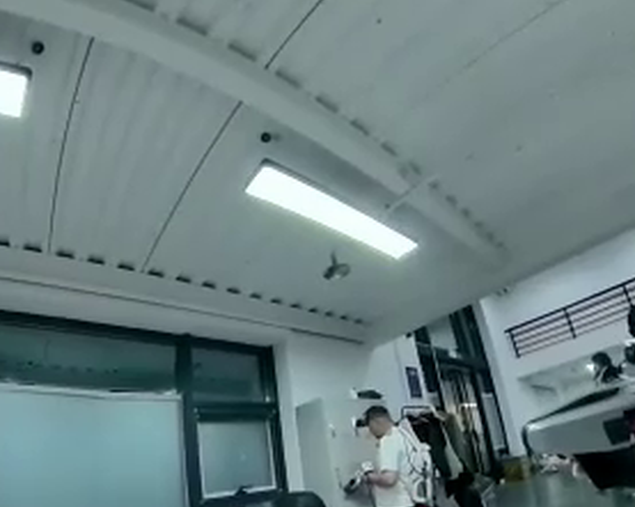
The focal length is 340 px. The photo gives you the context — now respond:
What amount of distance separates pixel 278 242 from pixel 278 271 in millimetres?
433

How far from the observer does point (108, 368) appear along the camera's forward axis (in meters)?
2.660

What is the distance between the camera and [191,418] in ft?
8.978

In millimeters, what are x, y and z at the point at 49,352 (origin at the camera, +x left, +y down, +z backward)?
(2235, 667, -2413)

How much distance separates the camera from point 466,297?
343.3 centimetres

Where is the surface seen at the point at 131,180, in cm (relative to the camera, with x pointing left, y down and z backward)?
(111.0, -48.6, -205.1)

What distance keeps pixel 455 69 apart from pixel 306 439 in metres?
2.996

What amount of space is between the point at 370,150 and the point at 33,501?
3.247 m

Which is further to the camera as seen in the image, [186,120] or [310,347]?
[310,347]

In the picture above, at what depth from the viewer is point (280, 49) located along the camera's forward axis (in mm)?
1605

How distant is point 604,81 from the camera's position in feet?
5.704

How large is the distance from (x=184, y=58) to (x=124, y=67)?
0.401 m

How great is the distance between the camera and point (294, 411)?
10.164ft

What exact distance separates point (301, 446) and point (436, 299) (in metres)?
2.135

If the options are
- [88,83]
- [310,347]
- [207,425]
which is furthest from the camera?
[310,347]

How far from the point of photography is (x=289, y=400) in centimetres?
318.8

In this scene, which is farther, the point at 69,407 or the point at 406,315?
the point at 406,315

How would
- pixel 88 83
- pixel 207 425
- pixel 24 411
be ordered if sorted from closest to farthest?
pixel 88 83
pixel 24 411
pixel 207 425

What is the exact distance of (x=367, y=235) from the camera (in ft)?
7.160

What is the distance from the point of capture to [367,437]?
2899 mm

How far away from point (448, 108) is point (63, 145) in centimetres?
210.9

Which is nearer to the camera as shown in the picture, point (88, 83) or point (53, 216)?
point (88, 83)

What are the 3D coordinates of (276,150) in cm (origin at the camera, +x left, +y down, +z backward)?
(23.9, -60.6, -208.3)
